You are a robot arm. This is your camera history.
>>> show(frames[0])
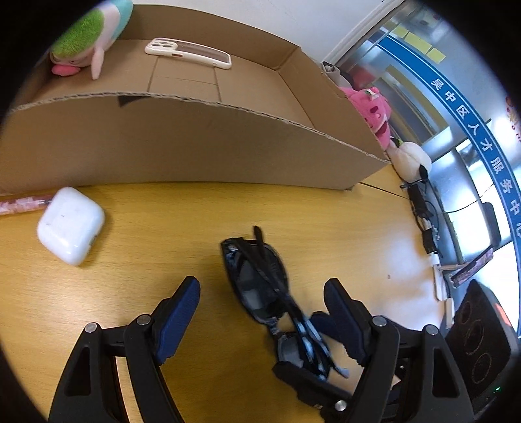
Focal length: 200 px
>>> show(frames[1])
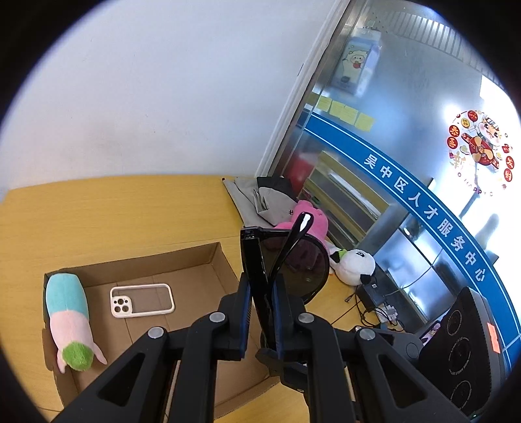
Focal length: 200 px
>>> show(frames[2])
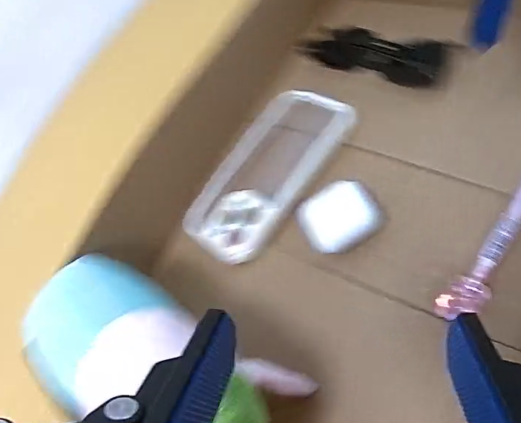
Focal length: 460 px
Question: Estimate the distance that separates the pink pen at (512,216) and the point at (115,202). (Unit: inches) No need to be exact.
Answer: 11 inches

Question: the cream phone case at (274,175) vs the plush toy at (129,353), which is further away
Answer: The cream phone case is further away.

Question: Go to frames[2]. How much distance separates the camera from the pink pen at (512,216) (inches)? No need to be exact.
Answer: 10 inches from the camera.

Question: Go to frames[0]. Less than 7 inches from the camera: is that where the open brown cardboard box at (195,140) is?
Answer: Yes.

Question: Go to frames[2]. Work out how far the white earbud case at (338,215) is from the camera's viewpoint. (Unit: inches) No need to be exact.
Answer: Approximately 12 inches.

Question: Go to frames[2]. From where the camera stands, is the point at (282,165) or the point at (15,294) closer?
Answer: Pretty sure it's the point at (282,165).

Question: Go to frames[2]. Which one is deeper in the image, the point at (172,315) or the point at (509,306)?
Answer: The point at (172,315) is further.

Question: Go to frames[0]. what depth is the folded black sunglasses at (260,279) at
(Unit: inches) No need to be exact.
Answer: I'd say 5 inches.

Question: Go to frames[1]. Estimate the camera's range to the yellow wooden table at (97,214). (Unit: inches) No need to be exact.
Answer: Roughly 19 inches from the viewpoint.

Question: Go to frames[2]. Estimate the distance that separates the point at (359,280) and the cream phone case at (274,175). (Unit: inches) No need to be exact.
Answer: Around 5 inches, point to point.

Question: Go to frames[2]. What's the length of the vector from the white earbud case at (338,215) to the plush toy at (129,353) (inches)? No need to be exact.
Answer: Best guess: 6 inches.

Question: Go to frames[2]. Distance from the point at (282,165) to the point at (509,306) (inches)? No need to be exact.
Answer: Around 8 inches.

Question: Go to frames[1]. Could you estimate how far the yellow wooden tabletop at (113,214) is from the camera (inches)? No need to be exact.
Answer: Roughly 20 inches.

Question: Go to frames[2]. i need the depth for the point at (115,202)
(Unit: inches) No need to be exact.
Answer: 14 inches.

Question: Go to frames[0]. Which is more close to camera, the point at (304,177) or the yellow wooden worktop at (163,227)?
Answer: The yellow wooden worktop at (163,227), I think.

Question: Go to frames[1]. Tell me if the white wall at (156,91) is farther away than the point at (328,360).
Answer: Yes.

